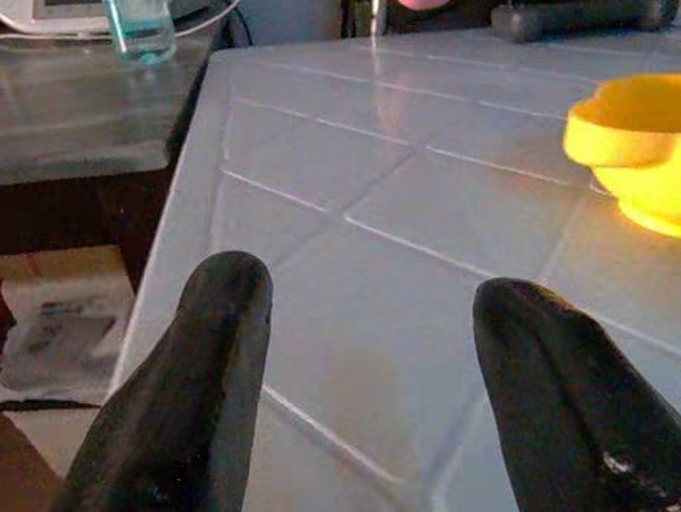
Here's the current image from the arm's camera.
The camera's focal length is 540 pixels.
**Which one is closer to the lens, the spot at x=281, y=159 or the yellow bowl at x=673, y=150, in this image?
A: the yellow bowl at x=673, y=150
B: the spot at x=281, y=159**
A

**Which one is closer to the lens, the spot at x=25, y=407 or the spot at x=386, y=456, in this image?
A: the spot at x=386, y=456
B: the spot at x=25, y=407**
A

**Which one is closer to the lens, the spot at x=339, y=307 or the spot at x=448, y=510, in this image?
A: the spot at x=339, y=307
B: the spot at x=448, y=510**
B

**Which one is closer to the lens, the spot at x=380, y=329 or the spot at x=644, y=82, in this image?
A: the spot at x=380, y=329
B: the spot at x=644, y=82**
A

